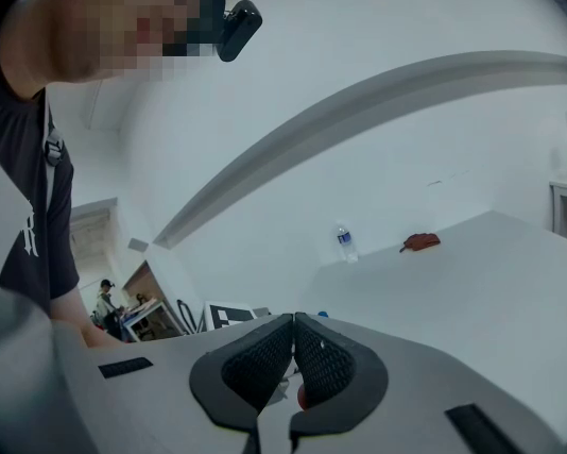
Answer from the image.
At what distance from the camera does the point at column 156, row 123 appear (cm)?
approximately 86.1 centimetres
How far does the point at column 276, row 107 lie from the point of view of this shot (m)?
approximately 0.555 metres
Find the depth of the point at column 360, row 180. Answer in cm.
approximately 63.8 centimetres
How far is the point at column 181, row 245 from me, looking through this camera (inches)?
approximately 49.6 inches
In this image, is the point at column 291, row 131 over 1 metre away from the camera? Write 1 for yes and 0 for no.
0
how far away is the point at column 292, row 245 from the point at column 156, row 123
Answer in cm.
approximately 125.8 centimetres
